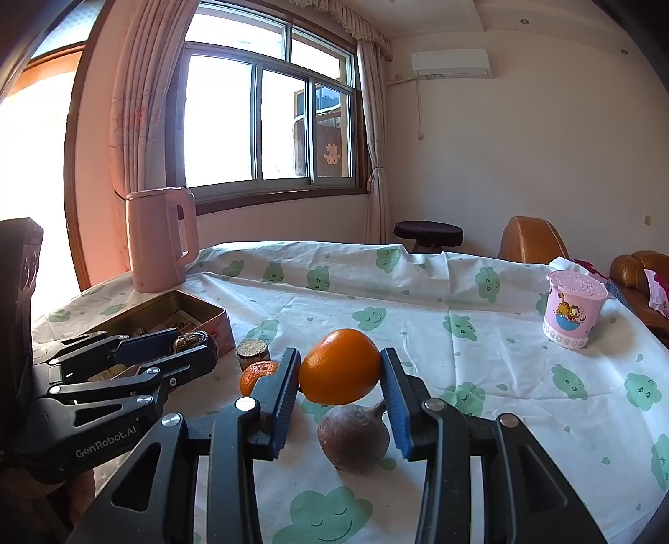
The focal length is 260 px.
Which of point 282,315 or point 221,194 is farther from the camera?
point 221,194

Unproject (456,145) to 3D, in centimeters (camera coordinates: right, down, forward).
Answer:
(111.9, -134.3, 195.7)

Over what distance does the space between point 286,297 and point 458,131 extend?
2422 mm

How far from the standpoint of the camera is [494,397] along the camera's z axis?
0.635 feet

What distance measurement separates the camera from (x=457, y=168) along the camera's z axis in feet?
6.68

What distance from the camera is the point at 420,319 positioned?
341 mm

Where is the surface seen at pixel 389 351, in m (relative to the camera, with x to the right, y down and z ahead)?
(0.023, 0.028, 0.109)

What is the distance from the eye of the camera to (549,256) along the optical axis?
0.90 m

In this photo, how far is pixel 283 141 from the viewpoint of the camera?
160.5 cm

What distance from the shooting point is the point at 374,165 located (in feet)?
7.17

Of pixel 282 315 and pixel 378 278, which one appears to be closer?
pixel 282 315

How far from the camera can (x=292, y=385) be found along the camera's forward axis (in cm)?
9.8

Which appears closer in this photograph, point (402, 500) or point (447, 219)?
point (402, 500)

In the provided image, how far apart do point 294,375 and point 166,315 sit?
0.34 metres

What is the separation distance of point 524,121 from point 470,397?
8.382 feet

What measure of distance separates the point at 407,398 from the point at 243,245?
1.736 feet

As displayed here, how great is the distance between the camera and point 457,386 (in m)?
0.21
